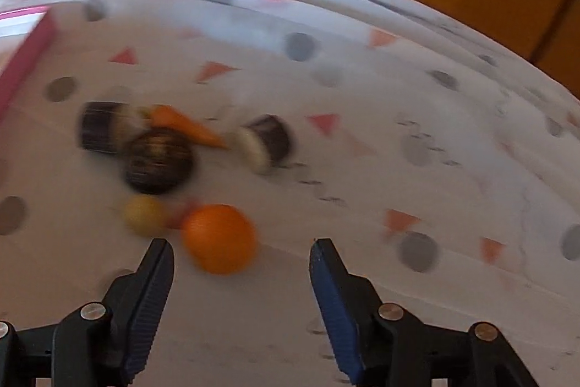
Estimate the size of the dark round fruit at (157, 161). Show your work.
True span ≈ 4.4 cm
Endpoints: (125, 161), (194, 161)
Span in the image = 194 - 125 = 69 px
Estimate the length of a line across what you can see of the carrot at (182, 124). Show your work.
True span ≈ 5.7 cm
Endpoints: (145, 110), (221, 139)
Span in the image = √((221 - 145)² + (139 - 110)²) = 81 px
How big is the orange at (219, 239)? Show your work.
True span ≈ 3.9 cm
Endpoints: (182, 239), (255, 239)
Span in the image = 255 - 182 = 73 px
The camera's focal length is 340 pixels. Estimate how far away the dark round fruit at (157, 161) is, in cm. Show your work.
Depth = focal length · true span / span in the image = 340 · 4.4 / 69 = 21.7 cm
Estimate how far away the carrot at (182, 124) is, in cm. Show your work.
Depth = focal length · true span / span in the image = 340 · 5.7 / 81 = 23.9 cm
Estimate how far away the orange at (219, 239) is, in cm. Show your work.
Depth = focal length · true span / span in the image = 340 · 3.9 / 73 = 18.2 cm
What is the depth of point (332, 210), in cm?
21.7
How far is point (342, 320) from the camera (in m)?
0.074
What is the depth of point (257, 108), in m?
0.264
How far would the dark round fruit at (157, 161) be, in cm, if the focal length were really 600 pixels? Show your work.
Depth = focal length · true span / span in the image = 600 · 4.4 / 69 = 38.3 cm
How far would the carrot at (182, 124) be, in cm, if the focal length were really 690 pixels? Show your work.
Depth = focal length · true span / span in the image = 690 · 5.7 / 81 = 48.6 cm
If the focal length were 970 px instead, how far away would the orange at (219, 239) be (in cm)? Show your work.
Depth = focal length · true span / span in the image = 970 · 3.9 / 73 = 51.8 cm
